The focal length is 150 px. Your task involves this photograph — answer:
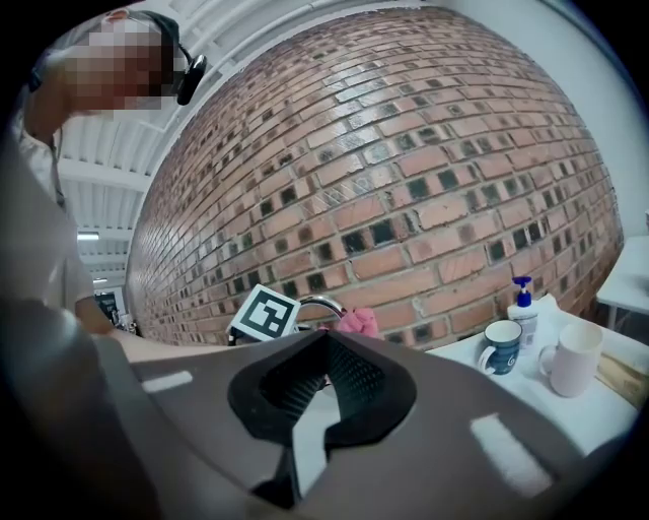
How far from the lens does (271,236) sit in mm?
413

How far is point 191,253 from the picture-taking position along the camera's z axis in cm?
57.9

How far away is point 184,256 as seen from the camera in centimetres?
61.1

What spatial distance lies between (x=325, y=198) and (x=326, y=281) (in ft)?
0.660

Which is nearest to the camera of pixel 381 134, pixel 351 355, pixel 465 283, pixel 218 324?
pixel 351 355

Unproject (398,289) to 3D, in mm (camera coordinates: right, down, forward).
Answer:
(154, 72, 310)

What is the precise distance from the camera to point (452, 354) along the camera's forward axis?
24.8 cm

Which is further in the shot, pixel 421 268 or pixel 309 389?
pixel 421 268

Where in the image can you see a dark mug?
(500,347)

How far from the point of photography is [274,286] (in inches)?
16.35

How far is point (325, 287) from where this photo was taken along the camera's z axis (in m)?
0.365

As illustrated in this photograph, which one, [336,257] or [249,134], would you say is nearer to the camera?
[336,257]

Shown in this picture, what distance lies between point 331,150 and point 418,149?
0.698 ft

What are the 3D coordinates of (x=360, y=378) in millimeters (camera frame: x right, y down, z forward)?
(18, 64, 68)

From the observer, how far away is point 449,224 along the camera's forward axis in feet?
0.881

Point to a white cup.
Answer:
[574,359]

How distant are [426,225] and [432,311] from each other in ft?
0.603

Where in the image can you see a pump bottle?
(524, 302)

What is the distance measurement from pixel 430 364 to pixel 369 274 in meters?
0.278

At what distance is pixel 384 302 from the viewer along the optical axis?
1.047 feet
